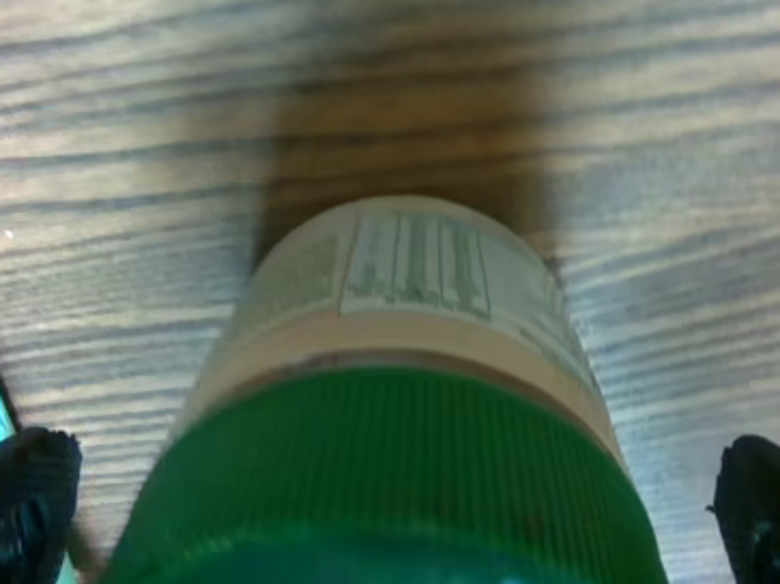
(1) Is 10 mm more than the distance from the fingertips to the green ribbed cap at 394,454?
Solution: Nope
